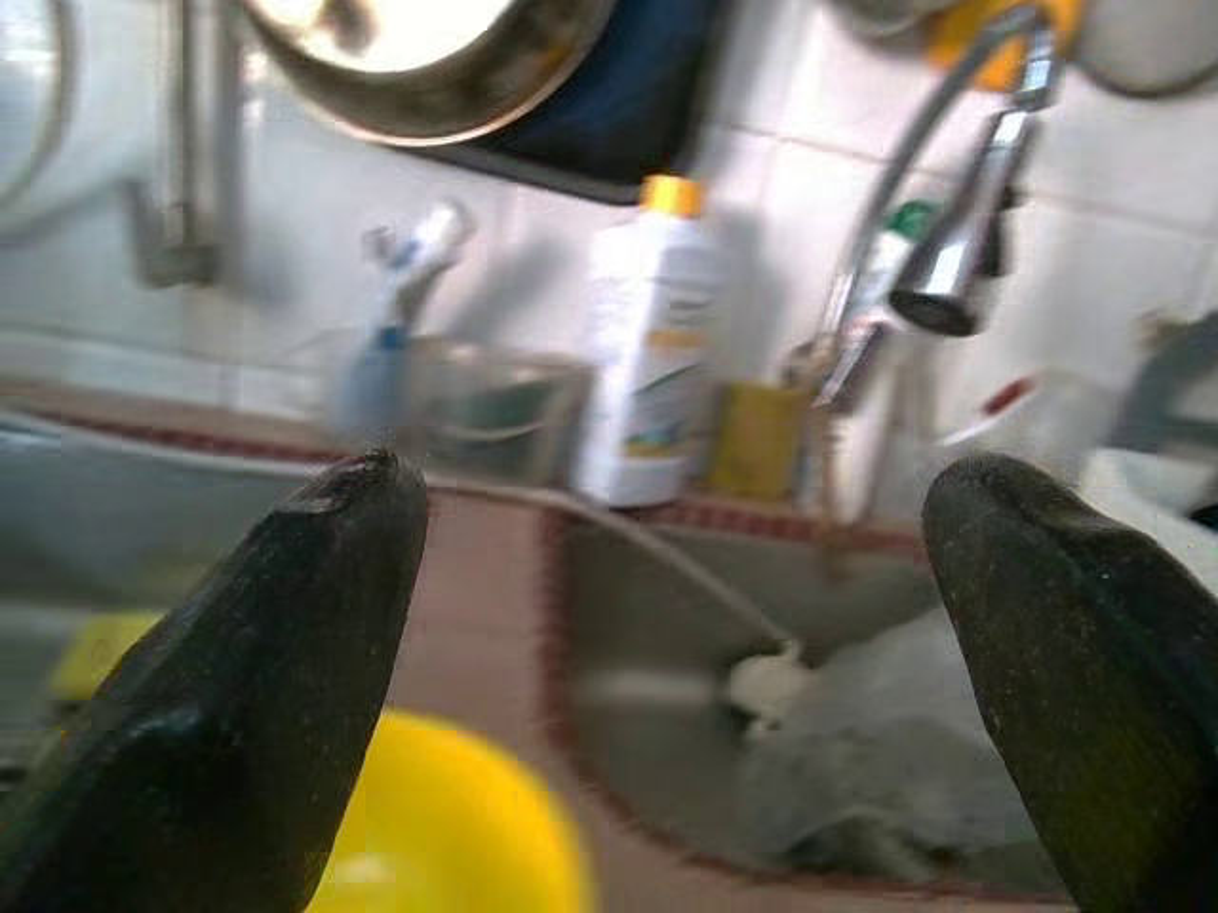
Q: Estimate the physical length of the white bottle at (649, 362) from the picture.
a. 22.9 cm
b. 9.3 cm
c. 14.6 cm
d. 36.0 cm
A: a.
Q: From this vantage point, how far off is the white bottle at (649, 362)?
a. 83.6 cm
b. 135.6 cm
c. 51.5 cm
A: c.
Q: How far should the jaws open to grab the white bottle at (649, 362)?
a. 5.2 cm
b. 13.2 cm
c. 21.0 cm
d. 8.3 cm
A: d.
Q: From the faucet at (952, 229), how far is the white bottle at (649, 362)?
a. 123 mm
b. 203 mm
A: b.
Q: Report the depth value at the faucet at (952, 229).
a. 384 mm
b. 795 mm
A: a.
